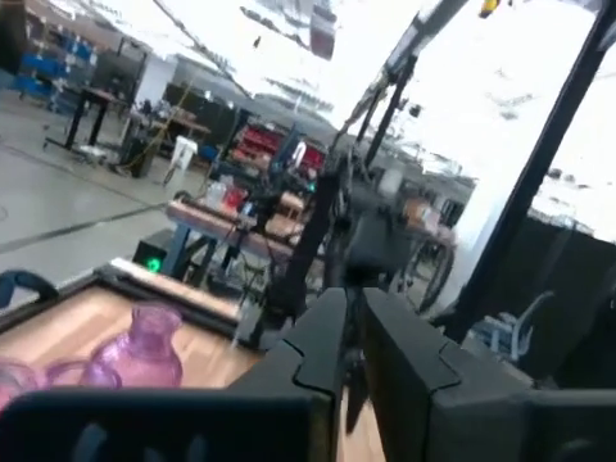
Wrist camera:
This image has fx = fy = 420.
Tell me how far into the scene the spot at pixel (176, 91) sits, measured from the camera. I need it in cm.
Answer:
Roughly 541 cm.
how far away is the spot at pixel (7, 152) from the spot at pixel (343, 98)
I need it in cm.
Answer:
It comes to 393 cm.
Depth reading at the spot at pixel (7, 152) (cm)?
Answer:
Close to 478 cm.
